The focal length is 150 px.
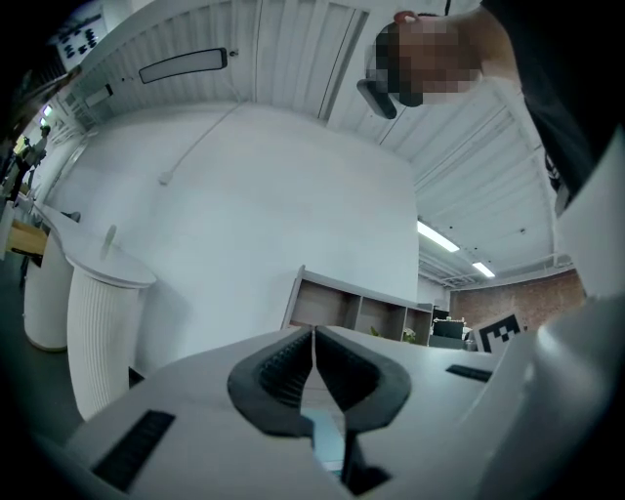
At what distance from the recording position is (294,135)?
1111 millimetres

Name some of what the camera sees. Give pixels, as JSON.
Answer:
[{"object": "white ribbed counter", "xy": [98, 322]}]

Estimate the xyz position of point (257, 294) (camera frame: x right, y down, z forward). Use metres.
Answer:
(-0.275, 0.229, 0.712)

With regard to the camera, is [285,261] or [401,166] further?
[401,166]

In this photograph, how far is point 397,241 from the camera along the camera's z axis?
1010 millimetres

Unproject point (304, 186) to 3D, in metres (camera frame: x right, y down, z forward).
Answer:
(-0.048, -0.440, 0.963)

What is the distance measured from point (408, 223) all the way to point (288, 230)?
39.02 inches

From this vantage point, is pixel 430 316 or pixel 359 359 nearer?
pixel 359 359

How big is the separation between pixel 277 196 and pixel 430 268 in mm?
4243

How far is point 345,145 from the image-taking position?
1.215 metres

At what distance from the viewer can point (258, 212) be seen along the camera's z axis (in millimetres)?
838

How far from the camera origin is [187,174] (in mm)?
801

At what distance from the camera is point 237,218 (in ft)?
2.625

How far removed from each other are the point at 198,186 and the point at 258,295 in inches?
32.31

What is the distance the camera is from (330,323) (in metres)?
0.739

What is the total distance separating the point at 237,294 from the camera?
27.15 inches

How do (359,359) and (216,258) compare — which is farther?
(216,258)

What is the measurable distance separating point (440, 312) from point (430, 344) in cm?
161.8
